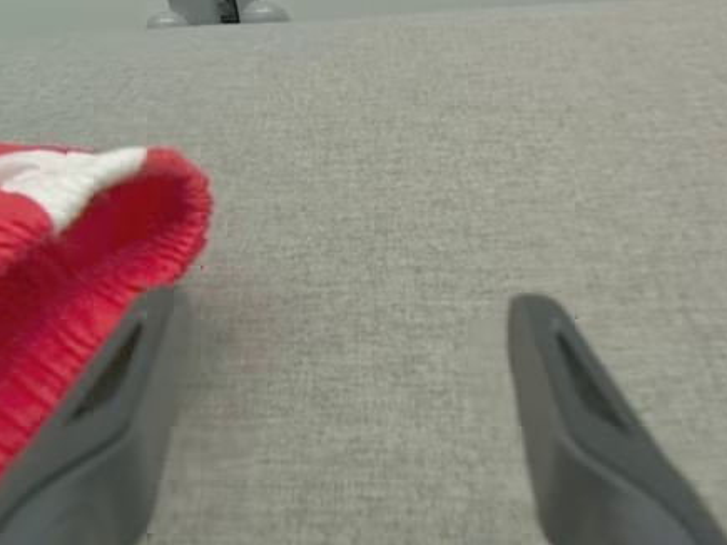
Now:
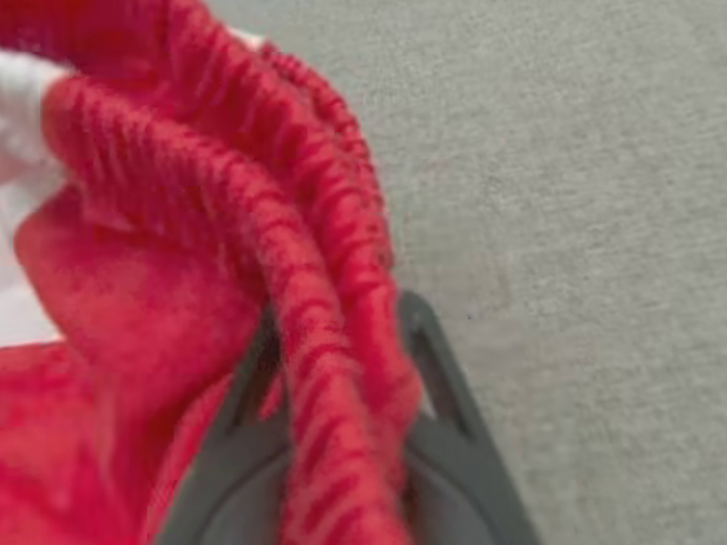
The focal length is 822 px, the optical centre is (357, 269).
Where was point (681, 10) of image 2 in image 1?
out of view
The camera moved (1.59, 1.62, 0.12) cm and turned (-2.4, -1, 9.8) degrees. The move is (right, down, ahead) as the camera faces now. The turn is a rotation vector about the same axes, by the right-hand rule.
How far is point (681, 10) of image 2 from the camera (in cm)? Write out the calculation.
Match in image 1: out of view, so can't triangulate
Depth by eye ≈ 21.4 cm
